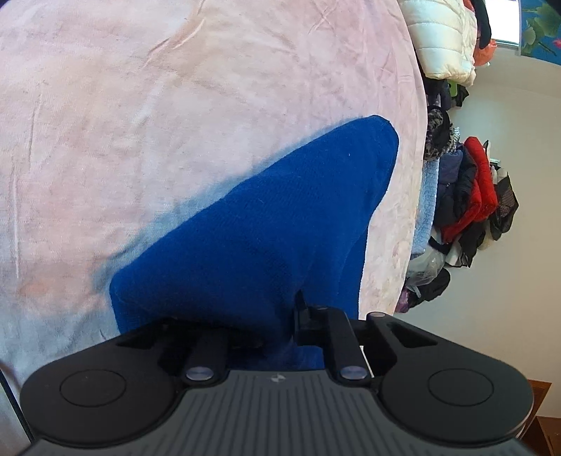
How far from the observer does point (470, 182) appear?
1191mm

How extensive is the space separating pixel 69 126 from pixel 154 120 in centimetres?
3.9

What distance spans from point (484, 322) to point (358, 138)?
7.451ft

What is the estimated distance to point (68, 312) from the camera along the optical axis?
8.2 centimetres

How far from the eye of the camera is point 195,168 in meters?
0.121

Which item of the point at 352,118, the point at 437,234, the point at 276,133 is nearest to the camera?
the point at 276,133

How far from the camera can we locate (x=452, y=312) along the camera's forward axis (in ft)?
5.760

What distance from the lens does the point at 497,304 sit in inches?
59.36

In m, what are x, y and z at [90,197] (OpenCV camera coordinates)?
(-0.074, -0.014, 0.085)

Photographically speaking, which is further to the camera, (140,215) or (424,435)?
(140,215)

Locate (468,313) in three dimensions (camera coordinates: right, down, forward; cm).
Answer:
(157.3, 65.6, 165.9)

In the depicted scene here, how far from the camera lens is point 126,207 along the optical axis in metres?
0.098

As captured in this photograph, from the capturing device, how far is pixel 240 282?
0.099 metres

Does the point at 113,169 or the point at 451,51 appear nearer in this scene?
the point at 113,169

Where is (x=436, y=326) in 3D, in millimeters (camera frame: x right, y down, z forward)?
(1341, 783, 1820)

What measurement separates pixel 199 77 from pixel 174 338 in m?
0.116

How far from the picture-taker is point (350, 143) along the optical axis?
187mm

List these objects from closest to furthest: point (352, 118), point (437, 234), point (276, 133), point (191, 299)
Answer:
point (191, 299)
point (276, 133)
point (352, 118)
point (437, 234)

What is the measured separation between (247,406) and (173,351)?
1.35 inches

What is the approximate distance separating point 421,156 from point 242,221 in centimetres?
51.9

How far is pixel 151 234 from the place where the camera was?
0.110 metres

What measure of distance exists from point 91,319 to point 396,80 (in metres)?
0.414

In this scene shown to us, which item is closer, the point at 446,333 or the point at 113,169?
the point at 113,169
